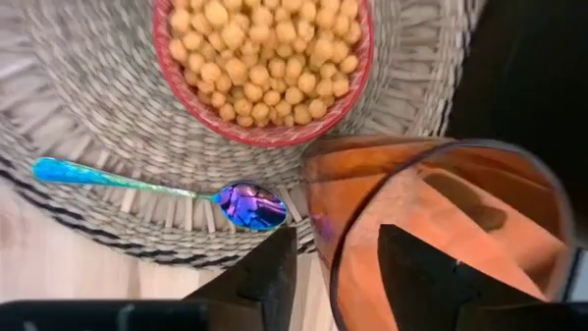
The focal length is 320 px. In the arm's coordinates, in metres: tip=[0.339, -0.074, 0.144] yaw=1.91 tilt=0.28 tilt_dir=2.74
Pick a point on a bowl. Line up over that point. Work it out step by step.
Bowl: pixel (261, 64)
Spot straight below the gripper: (290, 173)
Gap right in the picture ≈ -0.023 m
Gap up in the picture ≈ 0.073 m
Picture right, in the arm's axes = (cos(yaw), sin(yaw)) = (cos(1.91), sin(1.91)) = (-0.333, 0.943)
Picture up, in the arm's axes = (-sin(yaw), cos(yaw)) = (-0.943, -0.333)
Move = gap right × picture right + gap up × picture up = -0.023 × (-0.333, 0.943) + 0.073 × (-0.943, -0.333) = (-0.061, -0.046) m
Goal = tip + move = (0.339, -0.074) + (-0.061, -0.046) = (0.278, -0.120) m
Distance to move = √((-0.061)² + (-0.046)²) = 0.076 m
Lined up to begin with (within 0.02 m)? 0.076 ≥ 0.02, so no
